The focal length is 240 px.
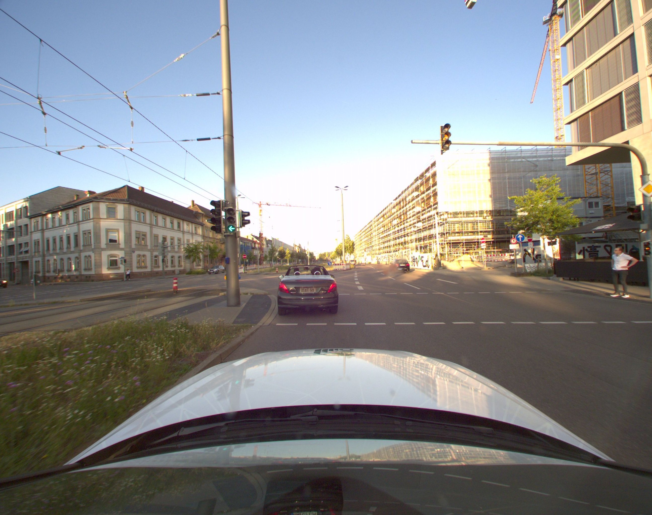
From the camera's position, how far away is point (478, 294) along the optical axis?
10549 millimetres

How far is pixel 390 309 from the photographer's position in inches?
290

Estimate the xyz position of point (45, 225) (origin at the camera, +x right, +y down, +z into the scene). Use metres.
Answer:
(-51.32, -5.48, 43.87)

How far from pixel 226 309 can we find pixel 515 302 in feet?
31.7

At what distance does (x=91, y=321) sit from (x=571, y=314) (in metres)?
12.9

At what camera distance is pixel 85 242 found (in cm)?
3810

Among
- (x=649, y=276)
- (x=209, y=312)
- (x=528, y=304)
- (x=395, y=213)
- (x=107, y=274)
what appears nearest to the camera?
(x=209, y=312)

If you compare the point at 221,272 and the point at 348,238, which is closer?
the point at 348,238

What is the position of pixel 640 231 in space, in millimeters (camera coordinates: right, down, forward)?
(16018, -1259, 12615)

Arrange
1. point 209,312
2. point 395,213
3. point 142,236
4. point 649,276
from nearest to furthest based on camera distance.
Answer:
point 209,312 < point 649,276 < point 142,236 < point 395,213

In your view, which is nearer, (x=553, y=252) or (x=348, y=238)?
(x=553, y=252)

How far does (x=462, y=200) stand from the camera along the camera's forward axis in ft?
155

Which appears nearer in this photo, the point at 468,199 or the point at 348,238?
the point at 348,238

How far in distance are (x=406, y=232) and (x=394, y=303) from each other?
6208cm

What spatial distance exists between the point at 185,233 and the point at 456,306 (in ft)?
196

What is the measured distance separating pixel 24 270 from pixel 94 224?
99.1ft

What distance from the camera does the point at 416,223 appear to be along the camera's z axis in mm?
62375

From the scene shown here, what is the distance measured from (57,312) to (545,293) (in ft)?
61.5

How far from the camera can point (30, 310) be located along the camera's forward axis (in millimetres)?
9159

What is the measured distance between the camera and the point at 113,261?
37.5 meters

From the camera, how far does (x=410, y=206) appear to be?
68.3 metres

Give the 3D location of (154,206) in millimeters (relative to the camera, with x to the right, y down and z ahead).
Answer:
(-33386, -9289, 46267)

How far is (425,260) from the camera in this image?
31.6 metres
